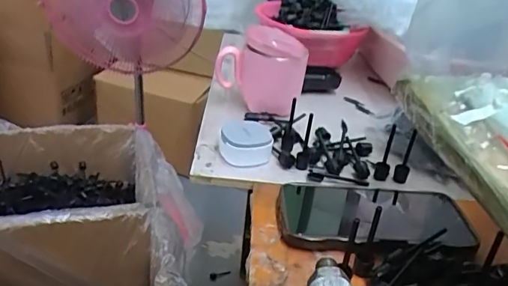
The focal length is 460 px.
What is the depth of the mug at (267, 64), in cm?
58.4
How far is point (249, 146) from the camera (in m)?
0.482
